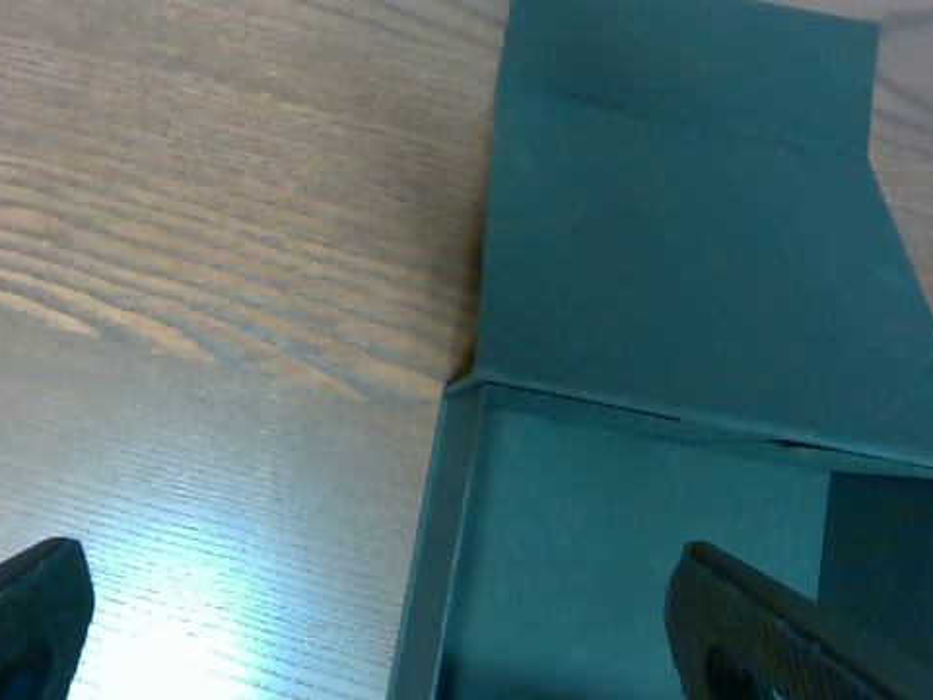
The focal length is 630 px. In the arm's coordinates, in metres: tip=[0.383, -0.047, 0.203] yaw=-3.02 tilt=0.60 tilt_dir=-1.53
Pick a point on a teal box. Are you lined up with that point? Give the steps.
Teal box: at (712, 397)
Where the gripper would land if lowered vertically: (348, 482)
Error right in the picture ≈ 0.137 m
Error up in the picture ≈ 0.037 m
Picture right, in the arm's axes = (cos(yaw), sin(yaw)) = (cos(-3.02), sin(-3.02)) = (-0.993, -0.121)
Picture up, in the arm's axes = (-sin(yaw), cos(yaw)) = (0.121, -0.993)
Move = error right × picture right + error up × picture up = 0.137 × (-0.993, -0.121) + 0.037 × (0.121, -0.993) = (-0.132, -0.053) m
New position = tip + move = (0.383, -0.047) + (-0.132, -0.053) = (0.251, -0.100) m
Distance to move = √((-0.132)² + (-0.053)²) = 0.142 m
Lined up (within 0.02 m)? 0.142 ≥ 0.02, so no
